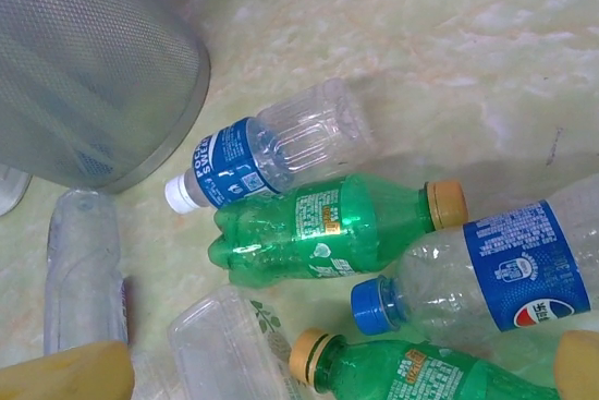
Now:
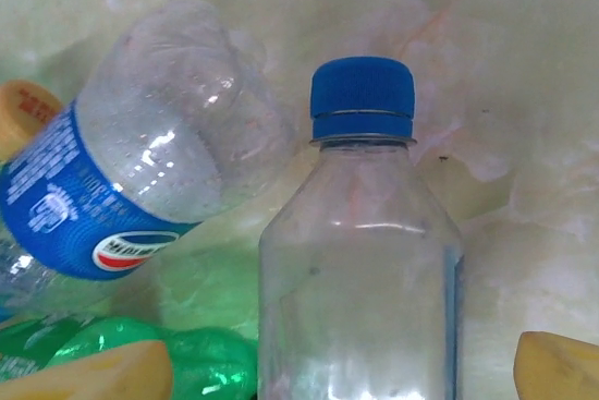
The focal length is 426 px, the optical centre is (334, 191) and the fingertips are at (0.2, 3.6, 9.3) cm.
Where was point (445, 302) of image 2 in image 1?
out of view
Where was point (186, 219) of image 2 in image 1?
[597, 304]
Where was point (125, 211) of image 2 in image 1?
[570, 286]
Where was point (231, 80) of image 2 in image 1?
out of view
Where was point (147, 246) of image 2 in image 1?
[551, 315]
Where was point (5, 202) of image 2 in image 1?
[478, 253]
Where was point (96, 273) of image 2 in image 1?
[508, 321]
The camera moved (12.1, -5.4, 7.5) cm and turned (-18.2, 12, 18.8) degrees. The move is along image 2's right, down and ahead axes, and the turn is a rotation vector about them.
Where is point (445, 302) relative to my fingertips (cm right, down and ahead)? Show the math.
In image 1: out of view, so can't triangulate
Estimated depth ≈ 10.0 cm
Right of the camera = (x - centre x) × depth / focal length = (445 - 334) × 10.0 / 426 = 2.6 cm
Down from the camera = (y - centre y) × depth / focal length = (302 - 191) × 10.0 / 426 = 2.6 cm
From the fingertips = (right, down, depth) - fingertips = (2.6, 2.6, 10.0) - (0.2, 3.6, 9.3) = (2.4, -1.0, 0.7) cm
Between the fingers? maybe
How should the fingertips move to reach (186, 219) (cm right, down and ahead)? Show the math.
In image 1: (597, 304)
Lens distortion: small
With the camera's turn undone = (597, 304) rotated by (18.2, -12, -18.8) degrees = (485, 96)
Parallax in x = 485 - 186 = 299 px
Pixels from centre = 485 - 334 = 151 px
Depth = (focal length × move right - pixels from centre × move ahead) / parallax = (426 × 12.1 - 151 × 7.5) / 299 = (5154.6 - 1132.5) / 299 = 4022.1 / 299 = 13.5 cm
Right of the camera = (x - centre x) × depth / focal length = (186 - 334) × 13.5 / 426 = -4.7 cm
Down from the camera = (y - centre y) × depth / focal length = (219 - 191) × 13.5 / 426 = 0.9 cm
From the fingertips = (right, down, depth) - fingertips = (-4.7, 0.9, 13.5) - (0.2, 3.6, 9.3) = (-4.9, -2.7, 4.2) cm
Between the fingers? no
